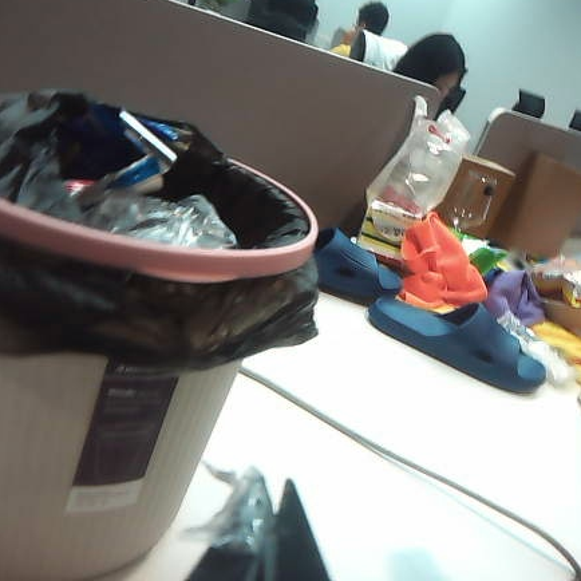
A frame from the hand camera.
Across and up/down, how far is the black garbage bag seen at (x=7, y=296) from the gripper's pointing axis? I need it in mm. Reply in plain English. The sideways and vertical offset from the gripper's axis to the black garbage bag seen at (x=7, y=296) is 135 mm left and 65 mm down.
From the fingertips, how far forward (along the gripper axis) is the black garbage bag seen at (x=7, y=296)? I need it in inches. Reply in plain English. Projected onto the approach axis, the distance from the fingertips to the black garbage bag seen at (x=7, y=296) comes to 6.4 in.
